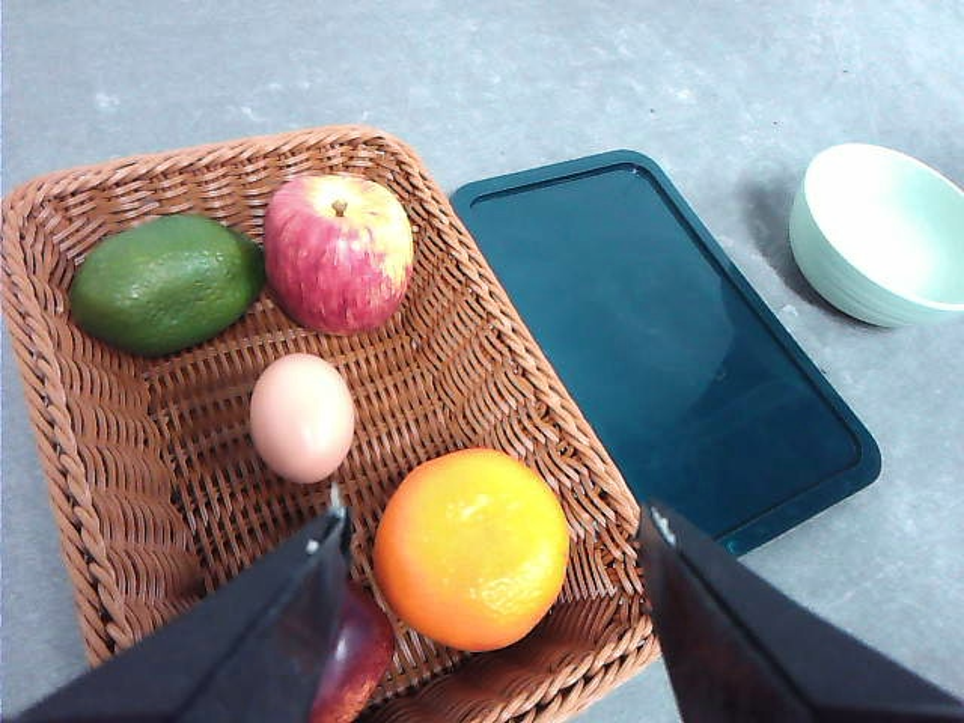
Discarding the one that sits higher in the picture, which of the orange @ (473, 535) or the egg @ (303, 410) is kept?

the orange

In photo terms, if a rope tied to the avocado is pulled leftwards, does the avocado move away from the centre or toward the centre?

away from the centre

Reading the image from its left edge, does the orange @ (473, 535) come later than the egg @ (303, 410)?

yes

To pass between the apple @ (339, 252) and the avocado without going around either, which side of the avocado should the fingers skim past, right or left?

right

